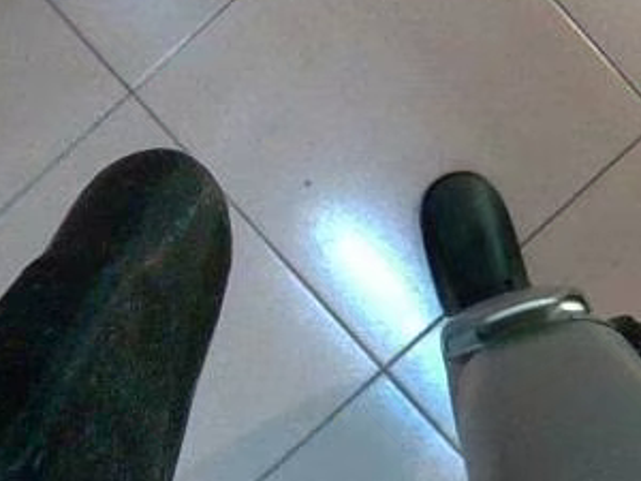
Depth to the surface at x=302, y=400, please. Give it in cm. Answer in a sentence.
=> Relative to the camera, the surface at x=302, y=400 sits at a depth of 67.7 centimetres.
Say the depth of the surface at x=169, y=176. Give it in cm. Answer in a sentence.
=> From where the picture was taken, the surface at x=169, y=176 is about 9.6 centimetres away.
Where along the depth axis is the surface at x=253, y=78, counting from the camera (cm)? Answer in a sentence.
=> The distance between the lens and the surface at x=253, y=78 is 64.3 centimetres.
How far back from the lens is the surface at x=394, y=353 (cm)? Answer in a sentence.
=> In this image, the depth of the surface at x=394, y=353 is roughly 66.6 centimetres.
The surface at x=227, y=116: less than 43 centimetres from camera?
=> no
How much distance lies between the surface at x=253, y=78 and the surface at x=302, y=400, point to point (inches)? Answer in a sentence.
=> The distance from the surface at x=253, y=78 to the surface at x=302, y=400 is 9.7 inches.
